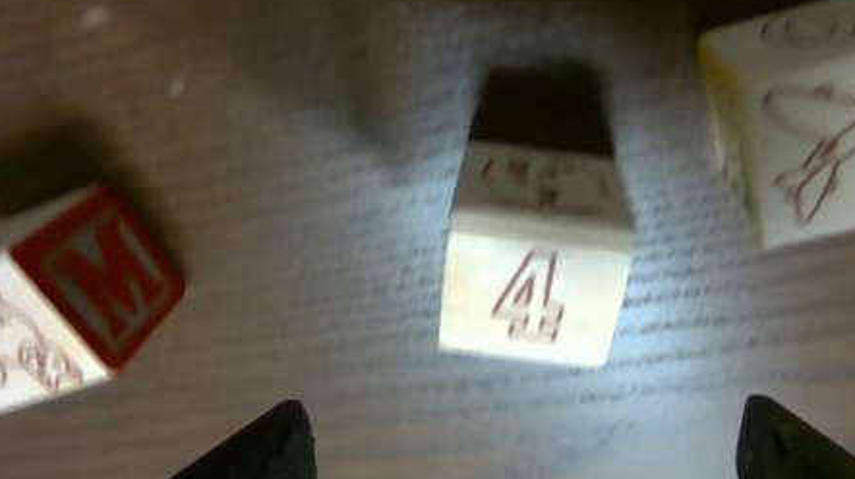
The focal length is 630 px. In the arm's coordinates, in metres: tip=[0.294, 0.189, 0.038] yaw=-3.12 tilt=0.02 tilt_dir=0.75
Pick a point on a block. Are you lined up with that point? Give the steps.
Block: at (836, 74)
Where the gripper would land: (516, 372)
Offset right in the picture ≈ 0.044 m
Offset up in the picture ≈ 0.053 m
Picture right, in the arm's axes = (cos(yaw), sin(yaw)) = (cos(-3.12), sin(-3.12)) = (-1.000, -0.022)
Picture up, in the arm's axes = (-sin(yaw), cos(yaw)) = (0.022, -1.000)
Move = offset right × picture right + offset up × picture up = 0.044 × (-1.000, -0.022) + 0.053 × (0.022, -1.000) = (-0.043, -0.054) m
Goal = tip + move = (0.294, 0.189) + (-0.043, -0.054) = (0.251, 0.135) m
Length of the move = √((-0.043)² + (-0.054)²) = 0.069 m
Lined up (within 0.02 m)? 0.069 ≥ 0.02, so no
